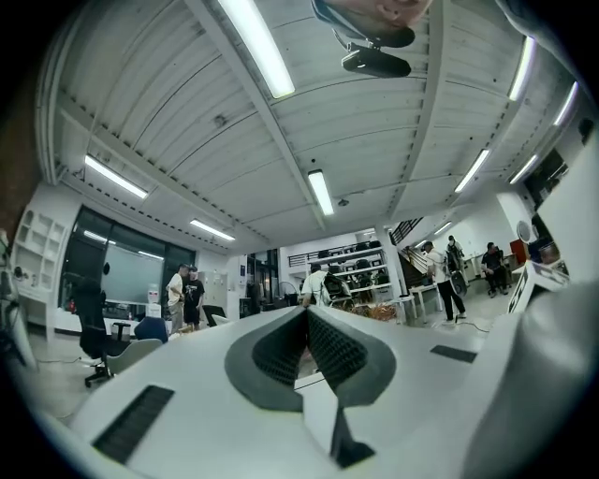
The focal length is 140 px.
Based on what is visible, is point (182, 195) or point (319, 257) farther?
point (319, 257)

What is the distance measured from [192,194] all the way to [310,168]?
213.1 centimetres

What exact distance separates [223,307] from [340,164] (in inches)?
188.71

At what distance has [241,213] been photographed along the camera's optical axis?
2.974 metres

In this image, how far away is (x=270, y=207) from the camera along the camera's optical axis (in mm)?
2926

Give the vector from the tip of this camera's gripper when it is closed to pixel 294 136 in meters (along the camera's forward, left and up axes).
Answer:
(1.443, 0.120, 1.338)

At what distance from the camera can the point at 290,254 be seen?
4989mm

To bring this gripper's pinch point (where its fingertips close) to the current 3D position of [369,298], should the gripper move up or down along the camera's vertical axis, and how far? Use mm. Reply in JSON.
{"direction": "down", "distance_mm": 1378}

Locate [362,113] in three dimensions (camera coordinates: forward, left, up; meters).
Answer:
(1.295, -0.709, 1.493)

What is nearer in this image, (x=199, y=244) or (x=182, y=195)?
(x=182, y=195)

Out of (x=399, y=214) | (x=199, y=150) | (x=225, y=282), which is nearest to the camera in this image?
(x=199, y=150)

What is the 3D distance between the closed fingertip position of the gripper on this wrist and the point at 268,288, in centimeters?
490.8

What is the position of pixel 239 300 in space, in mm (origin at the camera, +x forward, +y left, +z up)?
(4438, 2221, -2173)

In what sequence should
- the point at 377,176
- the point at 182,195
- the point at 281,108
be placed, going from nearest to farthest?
the point at 281,108, the point at 182,195, the point at 377,176

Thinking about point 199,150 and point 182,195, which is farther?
point 182,195

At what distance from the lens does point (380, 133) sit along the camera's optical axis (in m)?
1.527

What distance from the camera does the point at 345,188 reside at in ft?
8.488

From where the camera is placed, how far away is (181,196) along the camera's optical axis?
6.279ft

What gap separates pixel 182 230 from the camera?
329.1 centimetres

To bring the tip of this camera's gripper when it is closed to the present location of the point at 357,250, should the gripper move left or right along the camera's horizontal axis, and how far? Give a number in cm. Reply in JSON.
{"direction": "right", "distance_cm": 134.5}

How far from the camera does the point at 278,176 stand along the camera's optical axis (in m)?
2.168

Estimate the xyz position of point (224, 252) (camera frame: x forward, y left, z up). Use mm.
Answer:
(4319, 2612, -460)

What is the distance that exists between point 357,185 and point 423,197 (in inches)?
83.87

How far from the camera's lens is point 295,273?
461.8 centimetres

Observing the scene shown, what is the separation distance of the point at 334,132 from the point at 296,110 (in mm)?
557

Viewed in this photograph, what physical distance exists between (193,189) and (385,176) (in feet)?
11.458

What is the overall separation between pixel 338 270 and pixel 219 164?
3.291 meters
